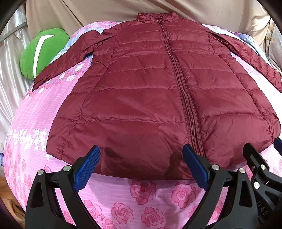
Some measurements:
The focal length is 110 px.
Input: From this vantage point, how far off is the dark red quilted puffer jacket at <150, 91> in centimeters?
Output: 19.0
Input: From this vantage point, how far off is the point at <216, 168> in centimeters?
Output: 6.1
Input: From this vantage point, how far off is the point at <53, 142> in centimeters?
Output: 13.7
